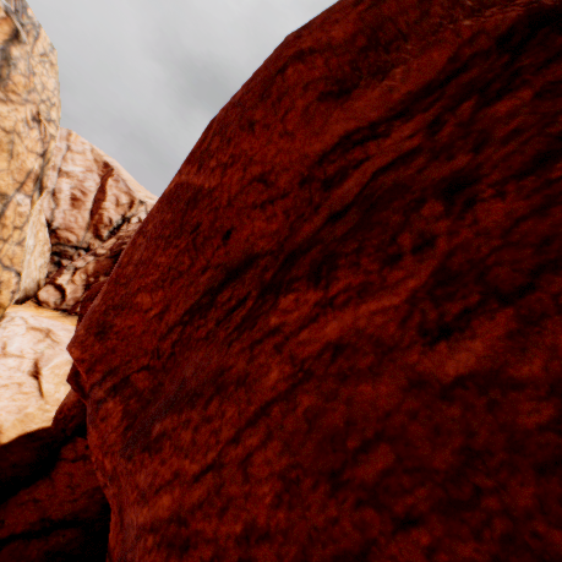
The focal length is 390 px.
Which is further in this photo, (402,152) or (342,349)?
(402,152)

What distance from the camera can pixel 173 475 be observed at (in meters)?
2.41

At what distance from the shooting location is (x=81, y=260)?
2736cm

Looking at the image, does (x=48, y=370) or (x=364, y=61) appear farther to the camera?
(x=48, y=370)

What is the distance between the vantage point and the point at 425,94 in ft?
9.09

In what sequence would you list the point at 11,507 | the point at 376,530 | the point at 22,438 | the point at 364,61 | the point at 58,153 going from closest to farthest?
1. the point at 376,530
2. the point at 364,61
3. the point at 11,507
4. the point at 22,438
5. the point at 58,153

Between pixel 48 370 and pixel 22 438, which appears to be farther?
pixel 48 370

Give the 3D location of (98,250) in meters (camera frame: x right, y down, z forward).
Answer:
(-13.56, -2.25, 28.01)

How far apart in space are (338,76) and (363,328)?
1883mm

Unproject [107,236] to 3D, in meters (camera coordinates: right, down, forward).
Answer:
(-15.77, -3.96, 34.27)

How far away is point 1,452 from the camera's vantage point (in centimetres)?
1681

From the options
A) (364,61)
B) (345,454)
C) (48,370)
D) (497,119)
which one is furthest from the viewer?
(48,370)

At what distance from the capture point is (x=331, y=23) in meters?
2.98

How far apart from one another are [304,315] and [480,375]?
1.00m

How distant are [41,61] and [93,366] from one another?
83.7ft

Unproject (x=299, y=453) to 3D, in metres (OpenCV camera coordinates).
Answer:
(0.09, 0.89, 2.01)

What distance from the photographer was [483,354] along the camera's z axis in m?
1.74

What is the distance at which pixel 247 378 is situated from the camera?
2.41 m

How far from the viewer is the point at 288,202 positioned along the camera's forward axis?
2949 mm

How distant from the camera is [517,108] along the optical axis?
233 cm

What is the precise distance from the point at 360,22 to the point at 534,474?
2938mm

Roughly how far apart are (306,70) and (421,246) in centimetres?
166

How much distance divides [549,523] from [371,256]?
1389 millimetres
